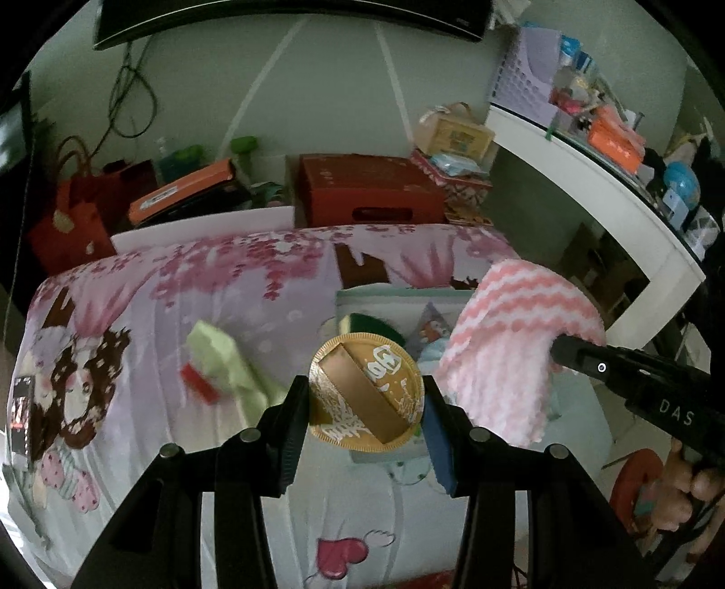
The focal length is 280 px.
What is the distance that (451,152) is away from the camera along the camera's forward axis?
68.3 centimetres

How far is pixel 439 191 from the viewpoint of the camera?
0.635 metres

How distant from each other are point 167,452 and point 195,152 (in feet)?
2.406

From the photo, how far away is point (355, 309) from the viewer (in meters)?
0.395

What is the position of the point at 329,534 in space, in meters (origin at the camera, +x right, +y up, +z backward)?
(-0.032, -0.223, -0.212)

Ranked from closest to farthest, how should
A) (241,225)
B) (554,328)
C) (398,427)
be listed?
1. (398,427)
2. (554,328)
3. (241,225)

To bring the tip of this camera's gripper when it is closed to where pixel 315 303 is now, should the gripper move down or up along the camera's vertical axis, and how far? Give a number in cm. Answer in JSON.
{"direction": "up", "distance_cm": 4.6}

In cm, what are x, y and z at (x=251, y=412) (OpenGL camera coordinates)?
(-12.2, -11.2, -27.9)

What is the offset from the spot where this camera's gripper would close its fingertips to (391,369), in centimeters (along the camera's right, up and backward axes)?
(1.2, 1.3, 2.5)

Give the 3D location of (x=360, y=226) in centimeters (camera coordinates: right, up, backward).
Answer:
(-0.2, 16.9, -54.0)

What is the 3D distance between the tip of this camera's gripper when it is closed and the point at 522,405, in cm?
11.3

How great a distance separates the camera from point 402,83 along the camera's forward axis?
574 millimetres

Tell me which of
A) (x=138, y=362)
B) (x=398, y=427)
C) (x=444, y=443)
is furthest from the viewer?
(x=138, y=362)

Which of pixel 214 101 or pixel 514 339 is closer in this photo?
pixel 514 339

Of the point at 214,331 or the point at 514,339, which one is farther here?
the point at 214,331

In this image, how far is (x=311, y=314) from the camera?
38.7 cm

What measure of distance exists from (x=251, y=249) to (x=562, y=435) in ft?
1.931

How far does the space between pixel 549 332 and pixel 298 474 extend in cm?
26.1

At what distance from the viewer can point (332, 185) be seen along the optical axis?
55.7cm

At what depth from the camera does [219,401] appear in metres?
0.283

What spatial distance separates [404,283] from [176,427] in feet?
1.281

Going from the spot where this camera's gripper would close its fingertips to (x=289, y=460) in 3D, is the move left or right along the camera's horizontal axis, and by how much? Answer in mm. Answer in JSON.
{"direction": "left", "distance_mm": 22}

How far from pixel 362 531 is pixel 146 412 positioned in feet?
0.930

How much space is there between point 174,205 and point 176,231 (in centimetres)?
5.3

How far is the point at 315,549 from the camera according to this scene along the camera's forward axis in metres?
0.198

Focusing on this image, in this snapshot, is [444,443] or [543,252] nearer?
[444,443]

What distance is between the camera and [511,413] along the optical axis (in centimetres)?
15.9
